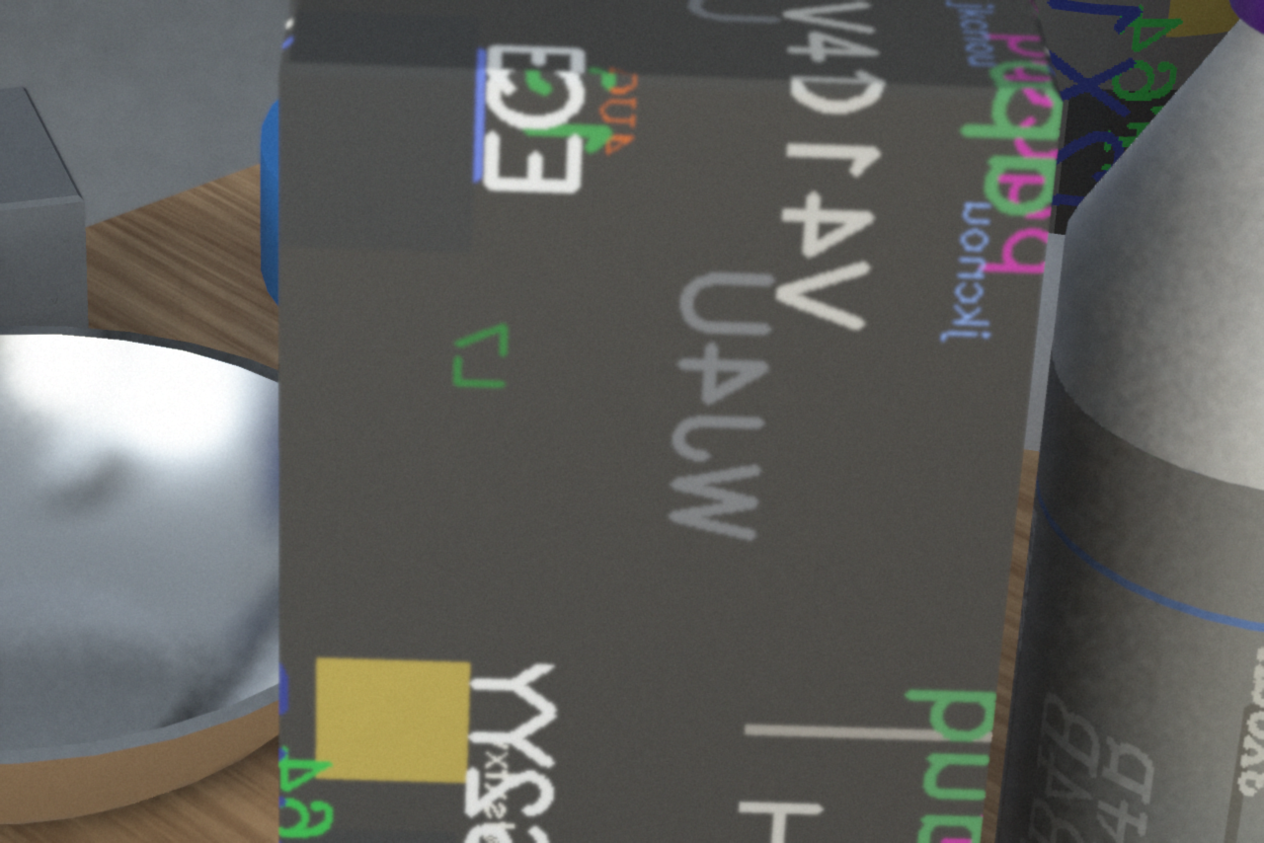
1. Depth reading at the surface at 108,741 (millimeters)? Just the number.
485
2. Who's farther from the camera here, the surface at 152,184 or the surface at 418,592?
surface at 152,184
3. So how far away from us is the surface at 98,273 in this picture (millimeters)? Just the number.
662
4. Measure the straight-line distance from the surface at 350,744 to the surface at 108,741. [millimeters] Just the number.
132
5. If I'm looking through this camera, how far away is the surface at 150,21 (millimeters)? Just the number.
2996
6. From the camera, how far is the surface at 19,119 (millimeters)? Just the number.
614
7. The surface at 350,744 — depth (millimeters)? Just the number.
360
